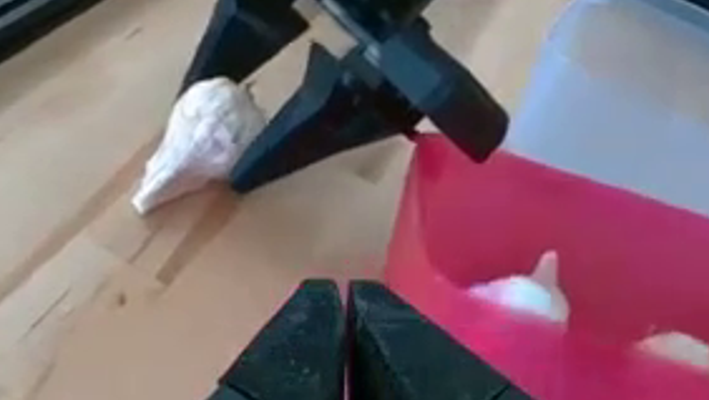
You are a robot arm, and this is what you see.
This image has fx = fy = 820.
Of the two, the spot at x=182, y=124 and the spot at x=577, y=137, the one nearest the camera is the spot at x=182, y=124.
Of the two, the spot at x=403, y=41 and the spot at x=675, y=255, the one nearest the camera is the spot at x=403, y=41.
Of the two, the spot at x=74, y=353 and the spot at x=556, y=76, the one nearest the camera is the spot at x=74, y=353.
